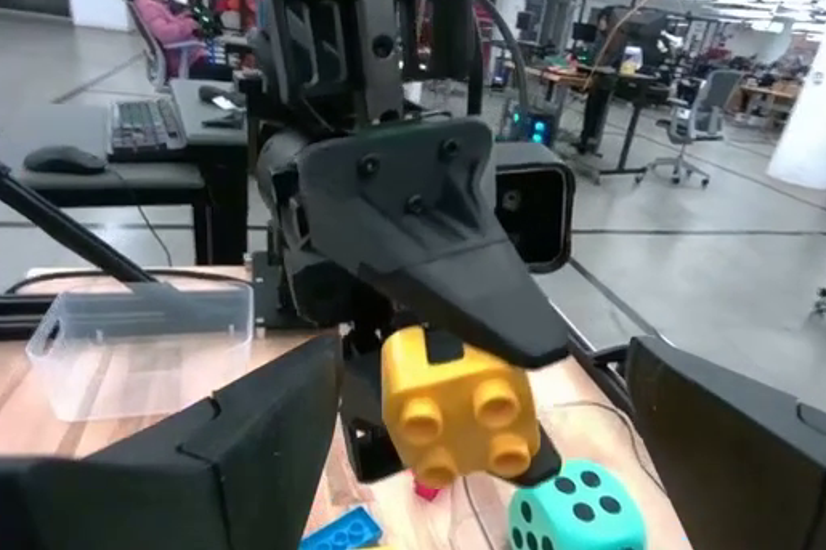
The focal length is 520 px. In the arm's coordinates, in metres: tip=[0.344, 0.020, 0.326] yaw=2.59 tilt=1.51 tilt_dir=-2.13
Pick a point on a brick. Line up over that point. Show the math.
Brick: pixel (454, 396)
Spot straight below the gripper: (488, 357)
Gap right in the picture ≈ -0.005 m
Gap up in the picture ≈ -0.005 m
Picture right, in the arm's axes = (cos(yaw), sin(yaw)) = (cos(2.59), sin(2.59)) = (-0.852, 0.524)
Picture up, in the arm's axes = (-sin(yaw), cos(yaw)) = (-0.524, -0.852)
Move = gap right · picture right + gap up · picture up = -0.005 · (-0.852, 0.524) + (-0.005) · (-0.524, -0.852) = (0.007, 0.002) m
New position = tip + move = (0.344, 0.020) + (0.007, 0.002) = (0.351, 0.022) m
Length of the move = √(0.007² + 0.002²) = 0.007 m
Lined up before the move (within 0.02 m)? 0.007 < 0.02, so yes
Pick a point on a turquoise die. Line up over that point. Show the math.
Turquoise die: pixel (579, 509)
Spot straight below the gripper: (488, 357)
Gap right in the picture ≈ 0.130 m
Gap up in the picture ≈ 0.194 m (measured in the arm's xy plane; from this camera angle, the point appears below the landing spot)
Picture right, in the arm's axes = (cos(yaw), sin(yaw)) = (cos(2.59), sin(2.59)) = (-0.852, 0.524)
Picture up, in the arm's axes = (-sin(yaw), cos(yaw)) = (-0.524, -0.852)
Move = gap right · picture right + gap up · picture up = 0.130 · (-0.852, 0.524) + 0.194 · (-0.524, -0.852) = (-0.212, -0.097) m
New position = tip + move = (0.344, 0.020) + (-0.212, -0.097) = (0.132, -0.077) m
Length of the move = √((-0.212)² + (-0.097)²) = 0.233 m
Lined up before the move (within 0.02 m)? 0.233 ≥ 0.02, so no
